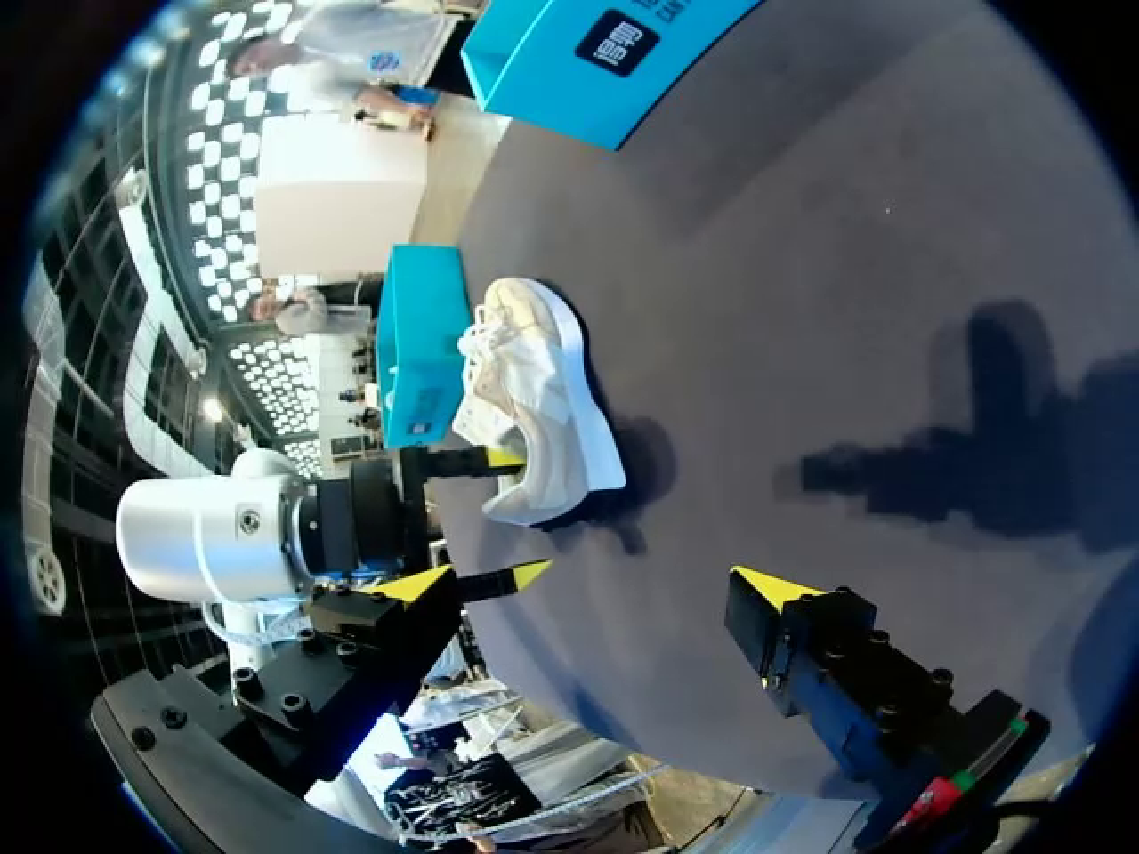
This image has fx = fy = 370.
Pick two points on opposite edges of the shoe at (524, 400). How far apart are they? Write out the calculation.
Actual size ≈ 14.3 cm
Endpoints: (452, 422), (588, 381)
Apparent size = √((588 − 452)² + (422 − 381)²) = 142 px
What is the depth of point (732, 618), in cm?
10.5
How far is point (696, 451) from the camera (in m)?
0.274
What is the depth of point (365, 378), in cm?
612.7
